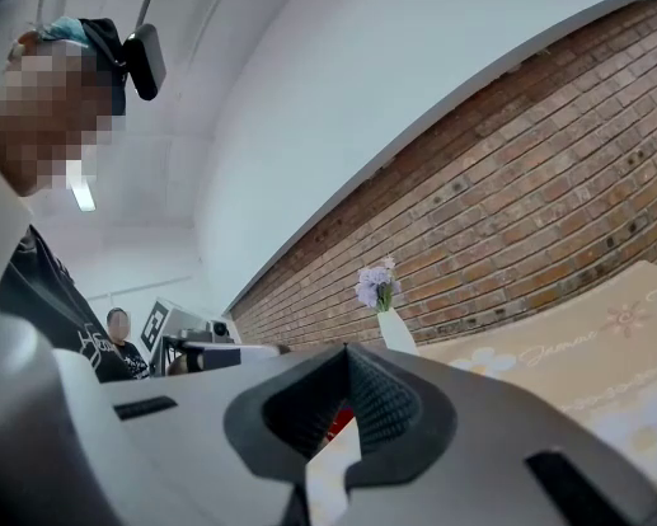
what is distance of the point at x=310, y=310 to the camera ~1.289 m.
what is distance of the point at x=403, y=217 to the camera ~0.728 m.
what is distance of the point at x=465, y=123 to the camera ~0.472 m.
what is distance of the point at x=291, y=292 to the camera ~1.414 m.
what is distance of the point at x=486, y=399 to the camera ~0.046 m.
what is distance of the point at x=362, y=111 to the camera ~0.596 m.
